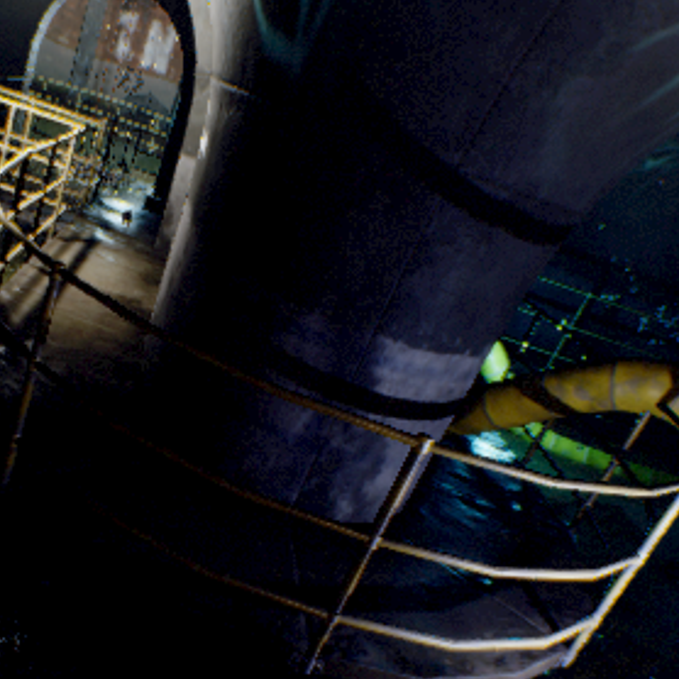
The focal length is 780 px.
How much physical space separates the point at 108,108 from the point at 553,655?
28358 mm

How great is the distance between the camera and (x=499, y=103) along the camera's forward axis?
4.24 m

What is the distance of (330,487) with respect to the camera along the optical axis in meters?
5.03

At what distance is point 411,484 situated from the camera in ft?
18.5

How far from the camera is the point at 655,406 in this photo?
21.0ft

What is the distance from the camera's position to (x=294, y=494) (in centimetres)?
499

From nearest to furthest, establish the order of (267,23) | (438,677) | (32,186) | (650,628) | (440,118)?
(438,677) < (440,118) < (267,23) < (650,628) < (32,186)

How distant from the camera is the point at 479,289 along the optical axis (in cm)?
486

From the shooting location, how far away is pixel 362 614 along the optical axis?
14.0 ft

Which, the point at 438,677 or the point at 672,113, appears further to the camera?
the point at 672,113

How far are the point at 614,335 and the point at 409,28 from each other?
11.2 meters

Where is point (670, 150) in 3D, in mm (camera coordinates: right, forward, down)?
(4415, 12784, -2485)

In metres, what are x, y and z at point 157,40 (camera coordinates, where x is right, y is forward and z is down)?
(-6.98, 30.23, -10.89)

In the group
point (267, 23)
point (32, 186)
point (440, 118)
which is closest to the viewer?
point (440, 118)

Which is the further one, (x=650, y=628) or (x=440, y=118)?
(x=650, y=628)

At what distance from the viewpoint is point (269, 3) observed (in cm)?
450

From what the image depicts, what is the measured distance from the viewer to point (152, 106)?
3066 centimetres

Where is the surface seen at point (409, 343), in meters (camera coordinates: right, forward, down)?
(0.36, 4.79, 0.05)

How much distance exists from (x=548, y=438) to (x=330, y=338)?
777cm

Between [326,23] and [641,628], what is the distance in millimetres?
6343

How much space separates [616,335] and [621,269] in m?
1.12

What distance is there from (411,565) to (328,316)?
5.58ft

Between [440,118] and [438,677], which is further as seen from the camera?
[440,118]
